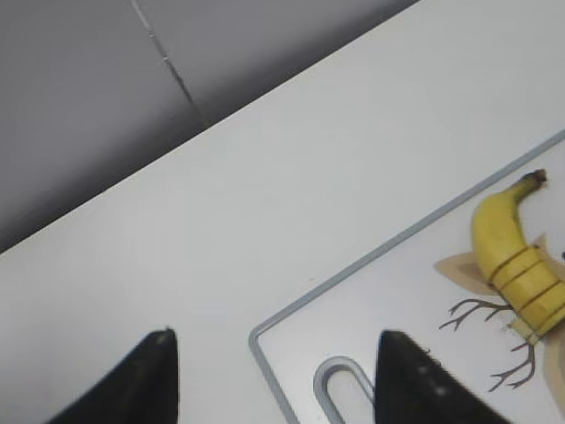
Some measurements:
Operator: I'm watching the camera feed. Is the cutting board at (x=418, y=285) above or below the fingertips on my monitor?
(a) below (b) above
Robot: b
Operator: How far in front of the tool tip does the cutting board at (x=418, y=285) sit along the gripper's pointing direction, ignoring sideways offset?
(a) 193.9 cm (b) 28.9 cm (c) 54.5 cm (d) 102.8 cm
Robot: b
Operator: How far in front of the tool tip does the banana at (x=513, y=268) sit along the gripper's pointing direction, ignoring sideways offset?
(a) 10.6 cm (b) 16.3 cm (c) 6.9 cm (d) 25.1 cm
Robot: d
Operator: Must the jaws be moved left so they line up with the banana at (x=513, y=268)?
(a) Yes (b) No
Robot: b
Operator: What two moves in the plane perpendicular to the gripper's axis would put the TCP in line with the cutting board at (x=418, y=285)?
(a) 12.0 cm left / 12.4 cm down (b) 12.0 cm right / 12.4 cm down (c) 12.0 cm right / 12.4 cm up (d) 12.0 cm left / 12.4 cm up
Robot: b
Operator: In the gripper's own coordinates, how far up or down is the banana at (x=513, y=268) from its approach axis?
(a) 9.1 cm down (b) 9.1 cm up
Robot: a
